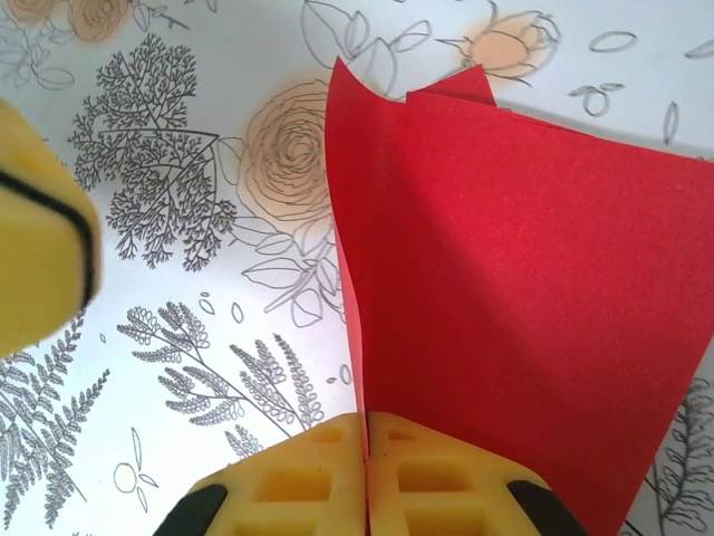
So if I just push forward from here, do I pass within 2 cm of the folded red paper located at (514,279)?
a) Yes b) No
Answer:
b)
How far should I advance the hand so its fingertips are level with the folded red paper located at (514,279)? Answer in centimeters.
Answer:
1.2 cm
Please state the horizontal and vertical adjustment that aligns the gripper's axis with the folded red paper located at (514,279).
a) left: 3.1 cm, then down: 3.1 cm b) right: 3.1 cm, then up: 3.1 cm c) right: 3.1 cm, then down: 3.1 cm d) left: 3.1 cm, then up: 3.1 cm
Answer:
b)
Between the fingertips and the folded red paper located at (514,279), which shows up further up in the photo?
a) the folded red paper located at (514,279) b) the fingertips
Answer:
a)
